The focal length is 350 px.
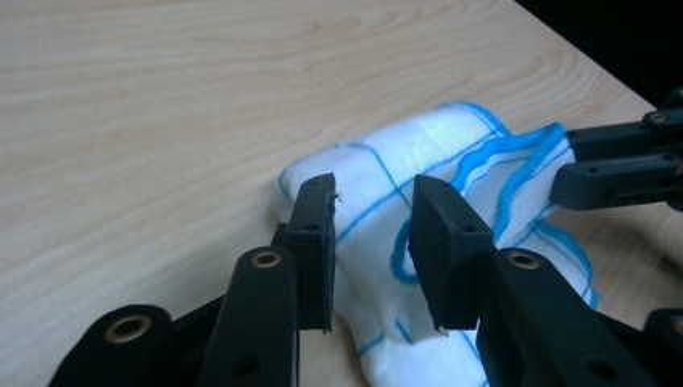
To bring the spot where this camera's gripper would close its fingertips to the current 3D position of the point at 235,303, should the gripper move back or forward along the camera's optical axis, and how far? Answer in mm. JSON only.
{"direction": "back", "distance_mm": 53}

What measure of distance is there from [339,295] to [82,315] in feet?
0.29

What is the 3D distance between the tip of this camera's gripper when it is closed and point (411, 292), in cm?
3.3

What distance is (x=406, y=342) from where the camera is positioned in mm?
130

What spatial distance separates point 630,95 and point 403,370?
41.7cm

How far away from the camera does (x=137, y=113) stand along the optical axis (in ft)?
0.56

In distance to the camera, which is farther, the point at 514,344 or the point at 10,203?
the point at 10,203

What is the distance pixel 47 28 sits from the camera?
0.19 m

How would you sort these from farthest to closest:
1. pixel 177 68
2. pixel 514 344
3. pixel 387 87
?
pixel 387 87
pixel 177 68
pixel 514 344

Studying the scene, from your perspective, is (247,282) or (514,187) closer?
(247,282)

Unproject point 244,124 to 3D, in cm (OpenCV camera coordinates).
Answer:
(-5.3, -3.7, 18.8)

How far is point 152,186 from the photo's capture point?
0.15 meters

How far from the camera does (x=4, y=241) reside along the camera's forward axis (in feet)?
0.41

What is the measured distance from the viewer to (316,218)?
0.264ft

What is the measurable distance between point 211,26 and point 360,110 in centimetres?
11.2

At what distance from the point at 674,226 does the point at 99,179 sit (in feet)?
1.20

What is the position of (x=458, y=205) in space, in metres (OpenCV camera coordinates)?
(0.029, 0.003, 0.086)

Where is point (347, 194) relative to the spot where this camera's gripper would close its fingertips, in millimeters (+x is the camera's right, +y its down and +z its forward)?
(-7, -7, 24)

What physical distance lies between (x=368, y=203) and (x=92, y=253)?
0.10m

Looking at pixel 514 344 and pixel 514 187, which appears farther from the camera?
pixel 514 187

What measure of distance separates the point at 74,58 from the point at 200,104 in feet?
0.22

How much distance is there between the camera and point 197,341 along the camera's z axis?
0.07 metres

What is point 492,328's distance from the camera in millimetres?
69

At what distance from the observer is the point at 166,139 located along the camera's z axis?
0.17 m

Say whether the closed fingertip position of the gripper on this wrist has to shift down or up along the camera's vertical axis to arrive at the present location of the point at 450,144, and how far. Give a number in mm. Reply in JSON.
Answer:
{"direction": "up", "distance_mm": 33}

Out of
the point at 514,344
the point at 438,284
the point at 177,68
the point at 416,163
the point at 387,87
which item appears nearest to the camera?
the point at 514,344

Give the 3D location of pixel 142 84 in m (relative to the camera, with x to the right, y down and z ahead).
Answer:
(-0.105, -0.058, 0.183)
